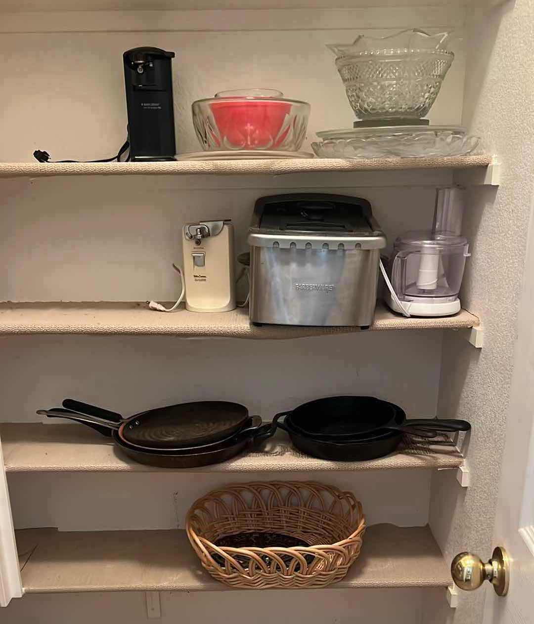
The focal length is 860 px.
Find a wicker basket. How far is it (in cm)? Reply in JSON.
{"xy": [284, 517], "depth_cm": 196.9}
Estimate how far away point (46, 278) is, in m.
1.854
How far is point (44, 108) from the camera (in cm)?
176.6
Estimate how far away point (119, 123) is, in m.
1.774
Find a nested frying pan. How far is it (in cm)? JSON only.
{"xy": [182, 453], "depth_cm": 171.4}
